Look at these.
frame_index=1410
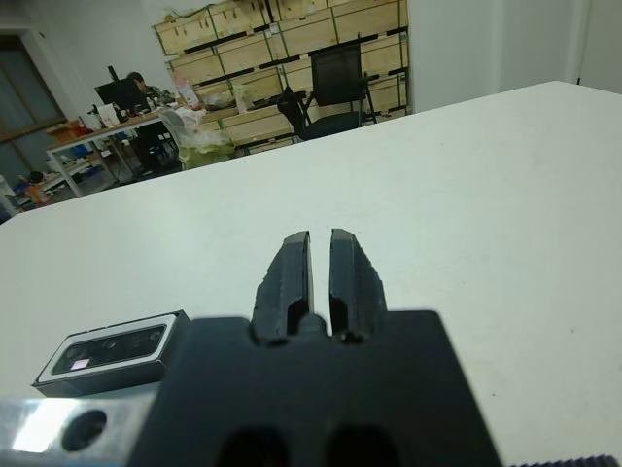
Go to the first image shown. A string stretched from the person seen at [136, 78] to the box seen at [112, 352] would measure 4.68 m.
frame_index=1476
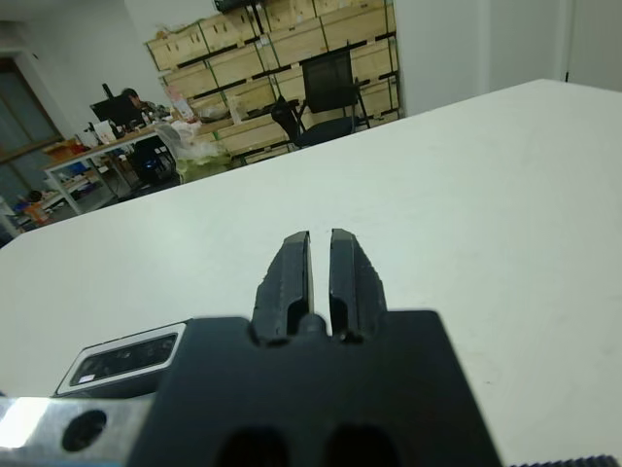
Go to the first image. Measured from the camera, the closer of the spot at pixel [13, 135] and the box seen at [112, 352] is the box seen at [112, 352].
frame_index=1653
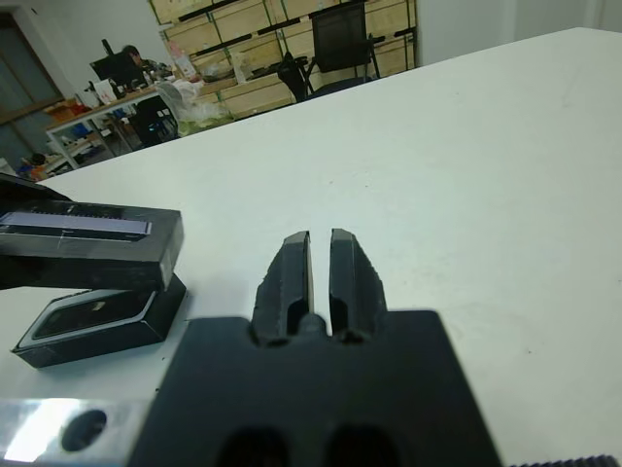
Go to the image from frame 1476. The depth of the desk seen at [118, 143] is 3.18 m.
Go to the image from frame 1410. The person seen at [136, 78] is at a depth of 3.65 m.
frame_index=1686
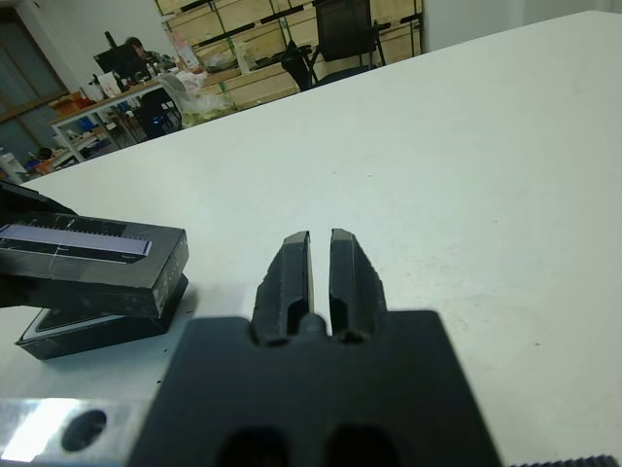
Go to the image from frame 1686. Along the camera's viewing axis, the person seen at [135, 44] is 3.44 m out.
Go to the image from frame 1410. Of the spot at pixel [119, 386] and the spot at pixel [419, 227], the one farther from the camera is the spot at pixel [419, 227].
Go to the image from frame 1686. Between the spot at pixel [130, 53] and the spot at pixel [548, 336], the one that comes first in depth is the spot at pixel [548, 336].
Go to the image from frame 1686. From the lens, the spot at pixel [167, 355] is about 0.18 m away.
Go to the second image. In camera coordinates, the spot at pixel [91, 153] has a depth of 3.21 m.
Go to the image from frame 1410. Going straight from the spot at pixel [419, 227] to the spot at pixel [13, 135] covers 5.71 m.
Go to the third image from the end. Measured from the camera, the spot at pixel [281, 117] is 2.30 m away.
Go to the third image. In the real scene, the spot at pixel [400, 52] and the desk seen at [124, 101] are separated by 2.88 m, point to point.
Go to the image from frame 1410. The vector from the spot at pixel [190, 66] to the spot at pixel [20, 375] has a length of 3.32 m.
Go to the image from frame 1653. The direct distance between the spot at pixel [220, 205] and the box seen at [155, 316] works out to 0.17 m.
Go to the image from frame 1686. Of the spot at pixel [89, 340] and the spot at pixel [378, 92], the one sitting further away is the spot at pixel [378, 92].
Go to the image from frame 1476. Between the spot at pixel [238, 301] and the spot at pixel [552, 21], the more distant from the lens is the spot at pixel [552, 21].
